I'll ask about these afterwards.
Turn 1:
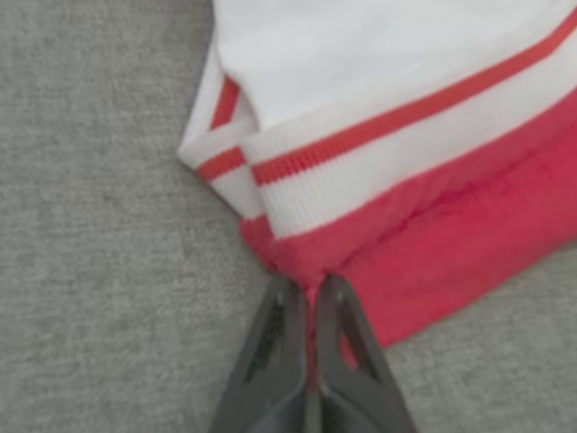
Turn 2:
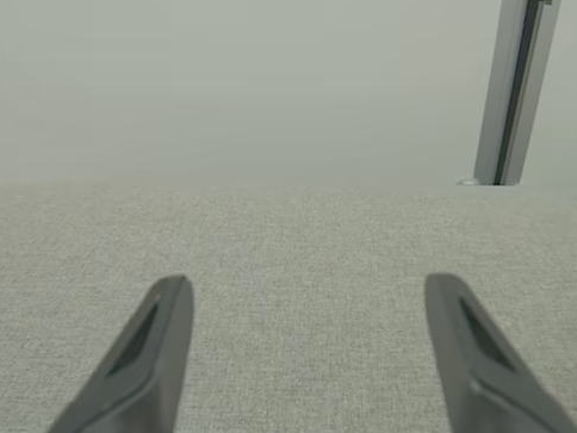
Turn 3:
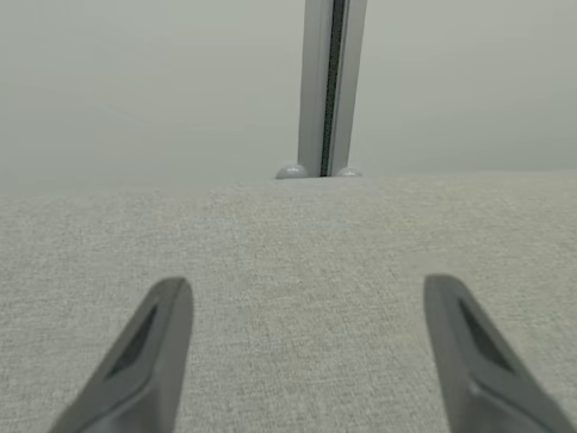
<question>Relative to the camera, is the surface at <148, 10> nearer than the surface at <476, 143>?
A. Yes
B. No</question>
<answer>A. Yes</answer>
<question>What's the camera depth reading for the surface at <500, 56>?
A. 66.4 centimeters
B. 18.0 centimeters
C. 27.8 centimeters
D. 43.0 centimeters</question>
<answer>A. 66.4 centimeters</answer>
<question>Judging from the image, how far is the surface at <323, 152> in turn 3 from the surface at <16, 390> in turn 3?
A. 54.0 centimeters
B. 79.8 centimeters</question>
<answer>A. 54.0 centimeters</answer>
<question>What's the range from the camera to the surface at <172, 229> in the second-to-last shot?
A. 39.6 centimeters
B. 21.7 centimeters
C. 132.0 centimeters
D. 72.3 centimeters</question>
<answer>A. 39.6 centimeters</answer>
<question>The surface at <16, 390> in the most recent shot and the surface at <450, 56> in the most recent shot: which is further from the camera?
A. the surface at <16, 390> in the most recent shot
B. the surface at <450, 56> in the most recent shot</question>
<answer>B. the surface at <450, 56> in the most recent shot</answer>
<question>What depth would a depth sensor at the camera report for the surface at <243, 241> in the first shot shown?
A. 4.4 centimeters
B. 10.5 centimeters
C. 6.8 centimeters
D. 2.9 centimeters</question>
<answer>B. 10.5 centimeters</answer>
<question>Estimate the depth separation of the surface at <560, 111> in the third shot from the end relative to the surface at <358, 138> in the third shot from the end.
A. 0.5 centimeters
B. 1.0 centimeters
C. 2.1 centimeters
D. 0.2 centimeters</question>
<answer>C. 2.1 centimeters</answer>
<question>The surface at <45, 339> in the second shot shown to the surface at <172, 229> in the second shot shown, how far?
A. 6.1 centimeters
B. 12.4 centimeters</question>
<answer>B. 12.4 centimeters</answer>
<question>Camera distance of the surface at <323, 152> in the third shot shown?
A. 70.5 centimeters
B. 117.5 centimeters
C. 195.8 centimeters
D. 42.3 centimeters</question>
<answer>A. 70.5 centimeters</answer>
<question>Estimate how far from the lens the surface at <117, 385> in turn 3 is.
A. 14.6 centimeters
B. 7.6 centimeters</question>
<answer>B. 7.6 centimeters</answer>
